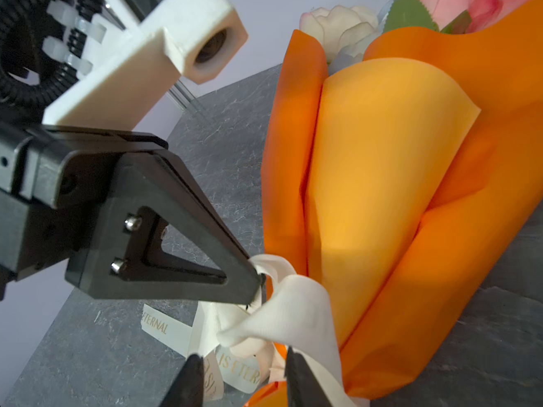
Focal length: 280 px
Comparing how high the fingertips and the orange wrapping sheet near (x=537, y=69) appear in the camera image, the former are lower.
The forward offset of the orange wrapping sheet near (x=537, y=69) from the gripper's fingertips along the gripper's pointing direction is 9 cm.
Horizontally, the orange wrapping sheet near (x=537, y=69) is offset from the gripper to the right.
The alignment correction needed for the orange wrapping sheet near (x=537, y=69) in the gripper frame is 15 cm right and 8 cm up.
